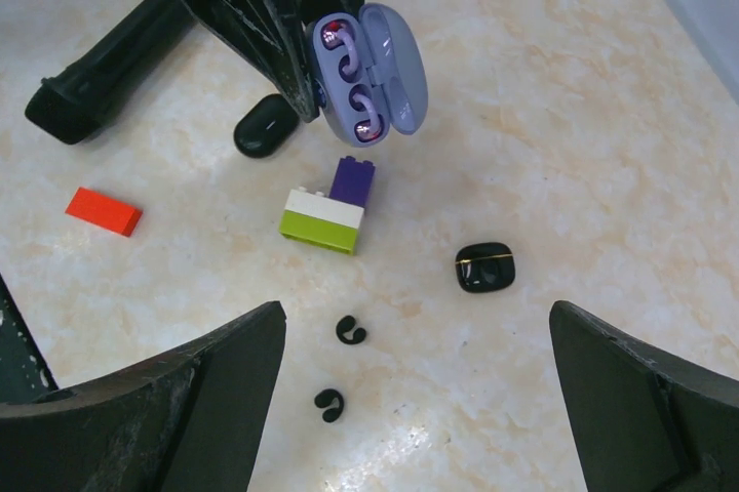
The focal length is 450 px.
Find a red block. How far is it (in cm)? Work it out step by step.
Position in the image: (98, 209)
Edge pixels: (73, 199), (135, 224)
Apparent span = sqrt((135 - 73)**2 + (224 - 199)**2) = 67 px
Real span ~ 5.3 cm
Depth = focal length * real span / apparent span = 450 * 5.3 / 67 = 35.6 cm
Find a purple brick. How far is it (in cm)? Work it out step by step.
Position in the image: (351, 183)
Edge pixels: (346, 202), (358, 161)
Apparent span = sqrt((358 - 346)**2 + (202 - 161)**2) = 43 px
Real span ~ 3.7 cm
Depth = focal length * real span / apparent span = 450 * 3.7 / 43 = 38.7 cm
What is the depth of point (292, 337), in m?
0.384
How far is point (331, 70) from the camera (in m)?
0.208
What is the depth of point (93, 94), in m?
0.362
